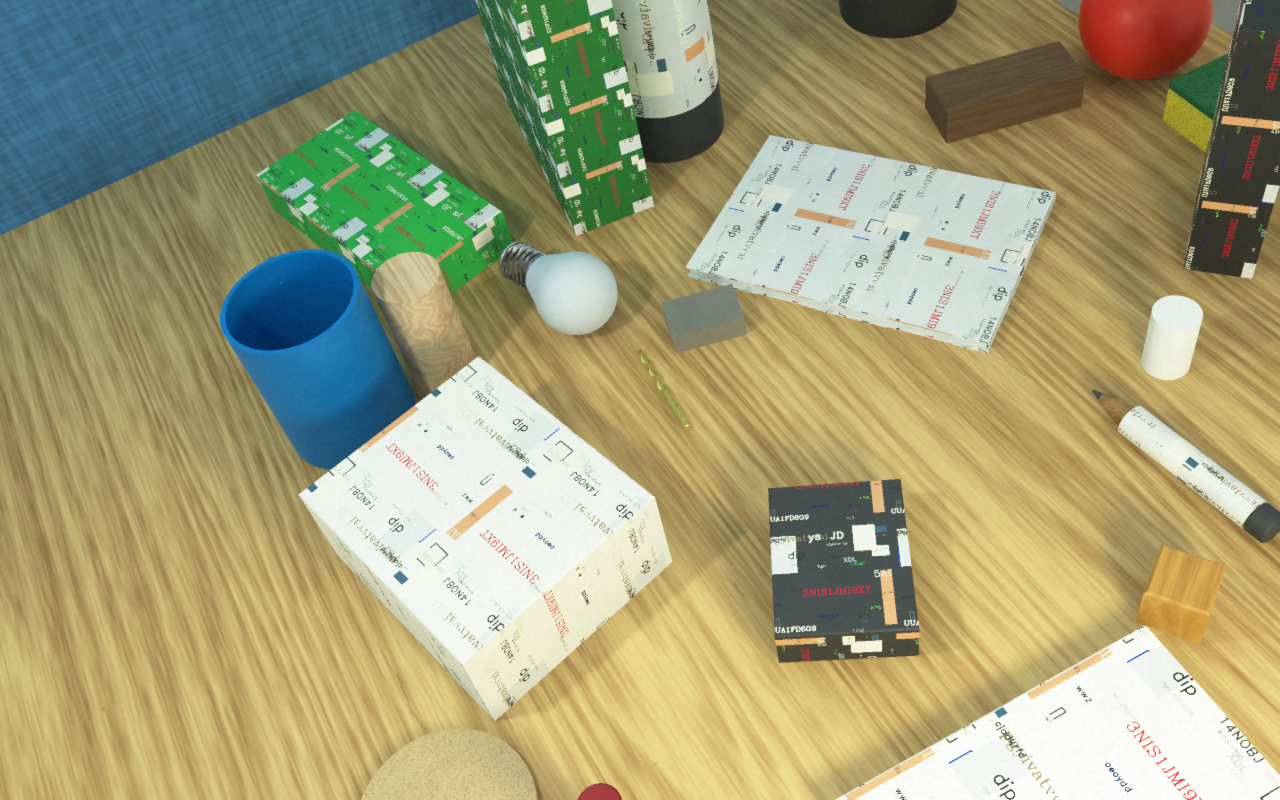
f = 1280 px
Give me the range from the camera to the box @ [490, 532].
It's 64.4 centimeters away.
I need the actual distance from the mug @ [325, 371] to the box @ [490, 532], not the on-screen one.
I'd say 14.2 centimeters.
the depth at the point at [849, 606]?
Roughly 62.5 centimeters from the viewpoint.
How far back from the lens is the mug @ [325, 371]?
That's 70.5 centimeters.
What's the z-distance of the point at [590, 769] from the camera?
Its depth is about 62.4 centimeters.
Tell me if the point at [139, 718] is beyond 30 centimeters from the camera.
Yes.
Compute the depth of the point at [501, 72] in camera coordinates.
The camera is 92.4 centimeters from the point at [501, 72].
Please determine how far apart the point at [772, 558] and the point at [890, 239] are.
approx 25.4 centimeters
